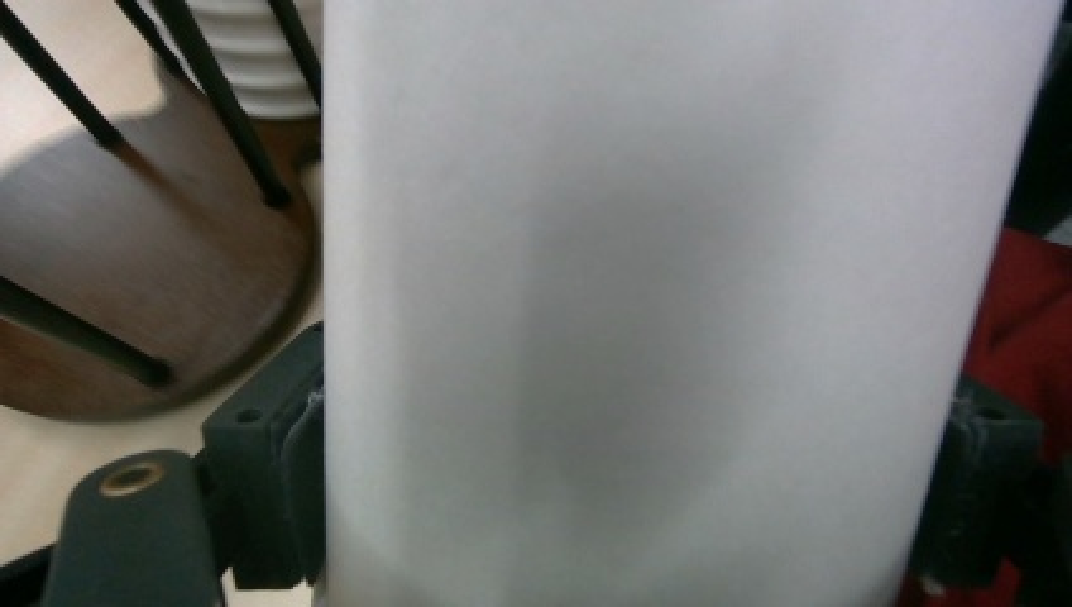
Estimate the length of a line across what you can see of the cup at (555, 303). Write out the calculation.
Real size: about 6.2 cm
Endpoints: (324, 303), (977, 303)
Apparent size = 977 - 324 = 653 px
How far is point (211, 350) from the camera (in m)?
0.158
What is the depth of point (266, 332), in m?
0.164
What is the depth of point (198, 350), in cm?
15.7
